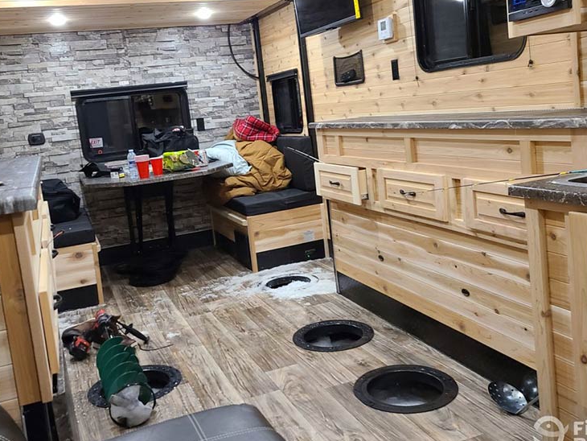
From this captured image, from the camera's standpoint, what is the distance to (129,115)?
5.63 metres

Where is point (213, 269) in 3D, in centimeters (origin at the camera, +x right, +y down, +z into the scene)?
(-70, 42, 508)

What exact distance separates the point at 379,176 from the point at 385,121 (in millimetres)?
318

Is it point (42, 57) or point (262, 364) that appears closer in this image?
point (262, 364)

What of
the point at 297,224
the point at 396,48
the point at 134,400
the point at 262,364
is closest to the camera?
the point at 134,400

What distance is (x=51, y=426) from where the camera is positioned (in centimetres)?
173

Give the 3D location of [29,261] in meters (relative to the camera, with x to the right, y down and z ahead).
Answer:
(-0.72, 0.11, 1.56)

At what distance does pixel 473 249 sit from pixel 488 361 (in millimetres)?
524

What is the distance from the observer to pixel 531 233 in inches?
74.0

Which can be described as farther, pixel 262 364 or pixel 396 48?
pixel 396 48

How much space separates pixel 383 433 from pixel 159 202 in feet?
12.9

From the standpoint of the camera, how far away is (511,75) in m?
2.91

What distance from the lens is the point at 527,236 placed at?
2158 millimetres

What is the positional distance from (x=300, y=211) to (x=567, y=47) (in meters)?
2.75

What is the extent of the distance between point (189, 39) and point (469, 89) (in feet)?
11.3

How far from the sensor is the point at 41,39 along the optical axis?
5.26m

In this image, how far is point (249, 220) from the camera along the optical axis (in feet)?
15.6

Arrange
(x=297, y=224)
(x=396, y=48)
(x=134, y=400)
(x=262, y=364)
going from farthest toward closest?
(x=297, y=224)
(x=396, y=48)
(x=262, y=364)
(x=134, y=400)

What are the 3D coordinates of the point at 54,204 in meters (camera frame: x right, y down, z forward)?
(-1.97, -0.14, 4.68)

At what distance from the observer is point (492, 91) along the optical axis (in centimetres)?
306

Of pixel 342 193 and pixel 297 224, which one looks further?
pixel 297 224

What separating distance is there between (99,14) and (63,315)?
2478 mm

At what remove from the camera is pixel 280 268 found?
4.86 meters
